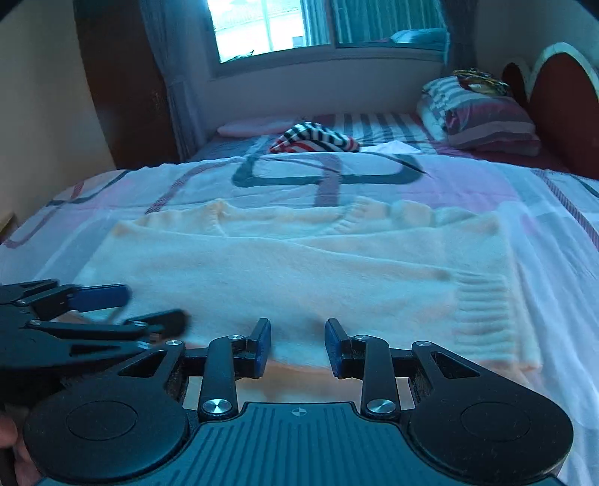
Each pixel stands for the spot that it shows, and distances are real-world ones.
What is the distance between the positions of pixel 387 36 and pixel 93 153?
268.2cm

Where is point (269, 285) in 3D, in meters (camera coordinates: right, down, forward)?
(-0.022, 0.019, 0.197)

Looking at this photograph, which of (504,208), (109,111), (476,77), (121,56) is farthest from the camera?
(109,111)

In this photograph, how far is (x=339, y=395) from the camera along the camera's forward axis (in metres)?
0.12

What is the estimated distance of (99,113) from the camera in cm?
171.9

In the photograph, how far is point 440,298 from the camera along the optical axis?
16.6 centimetres

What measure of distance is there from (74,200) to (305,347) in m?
0.57

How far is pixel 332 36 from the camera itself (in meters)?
1.33

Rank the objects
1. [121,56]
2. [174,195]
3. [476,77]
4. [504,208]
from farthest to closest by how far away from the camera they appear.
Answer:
[121,56] → [476,77] → [174,195] → [504,208]

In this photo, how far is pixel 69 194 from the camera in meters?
0.46

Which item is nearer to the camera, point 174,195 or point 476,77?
point 174,195

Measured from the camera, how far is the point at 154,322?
5.85 inches

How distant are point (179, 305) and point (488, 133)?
1.26m

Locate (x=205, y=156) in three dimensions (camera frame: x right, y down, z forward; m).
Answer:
(-0.492, -0.532, 1.321)

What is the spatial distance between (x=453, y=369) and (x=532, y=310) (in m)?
0.14

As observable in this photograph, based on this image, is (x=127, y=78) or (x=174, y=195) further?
(x=127, y=78)

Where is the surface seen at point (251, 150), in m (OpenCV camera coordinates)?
(-0.238, -0.519, 1.260)

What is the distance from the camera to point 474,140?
37.02 inches

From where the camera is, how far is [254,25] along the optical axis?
1.46m

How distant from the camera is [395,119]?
4.564 ft

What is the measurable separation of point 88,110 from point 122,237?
2.49m

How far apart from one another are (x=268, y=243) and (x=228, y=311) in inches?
2.63

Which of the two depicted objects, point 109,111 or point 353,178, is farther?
point 109,111
